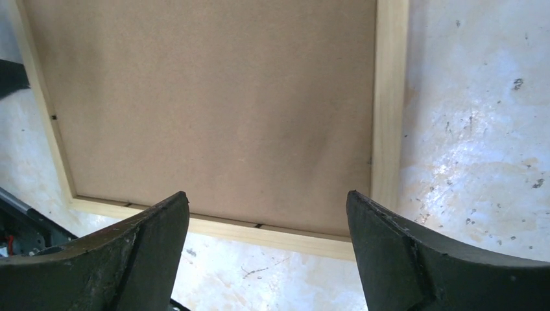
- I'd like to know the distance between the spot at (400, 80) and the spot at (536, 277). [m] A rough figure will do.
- roughly 0.14 meters
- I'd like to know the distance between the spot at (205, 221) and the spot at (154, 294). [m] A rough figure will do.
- roughly 0.15 meters
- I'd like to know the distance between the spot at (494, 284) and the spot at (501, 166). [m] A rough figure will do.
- roughly 0.14 meters
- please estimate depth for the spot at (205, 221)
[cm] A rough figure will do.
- About 25 centimeters.
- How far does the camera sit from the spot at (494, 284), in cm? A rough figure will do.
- About 5 centimeters from the camera.
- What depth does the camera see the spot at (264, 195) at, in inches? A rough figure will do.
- Its depth is about 9 inches.
